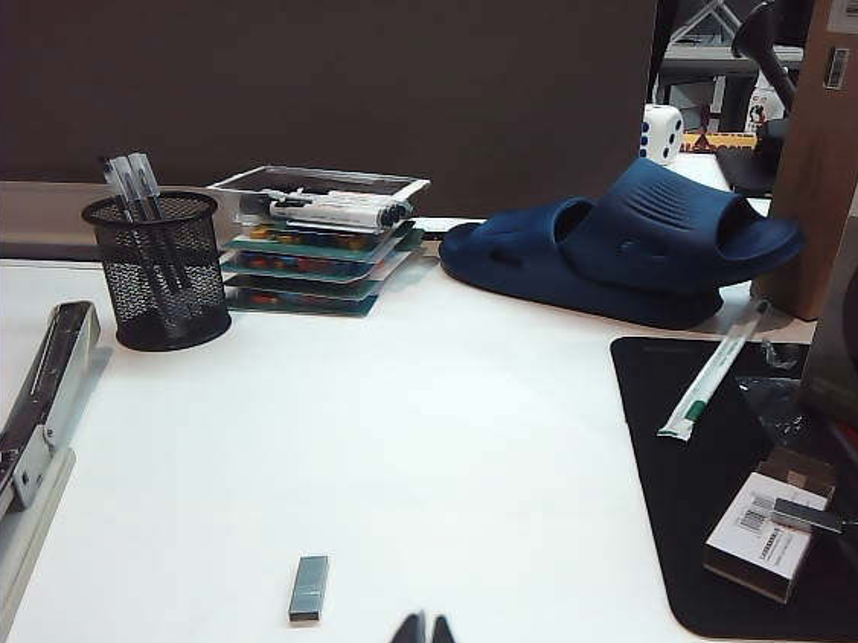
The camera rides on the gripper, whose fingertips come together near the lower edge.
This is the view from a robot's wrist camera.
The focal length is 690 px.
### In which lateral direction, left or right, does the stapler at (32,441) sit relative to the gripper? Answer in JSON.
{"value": "left"}

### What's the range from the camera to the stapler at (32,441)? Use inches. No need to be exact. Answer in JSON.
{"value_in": 14}

